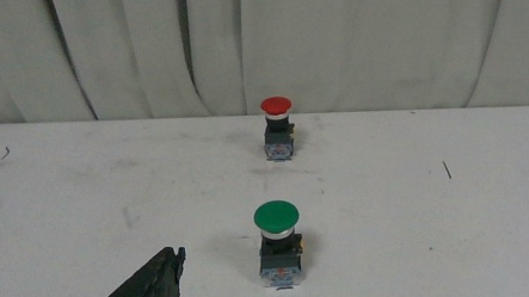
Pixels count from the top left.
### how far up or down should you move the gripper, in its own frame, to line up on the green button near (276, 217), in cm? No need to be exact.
Down: 19 centimetres

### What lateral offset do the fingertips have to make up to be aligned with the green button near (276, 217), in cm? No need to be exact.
Left: 4 centimetres

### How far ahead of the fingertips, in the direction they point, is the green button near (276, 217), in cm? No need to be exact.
24 centimetres

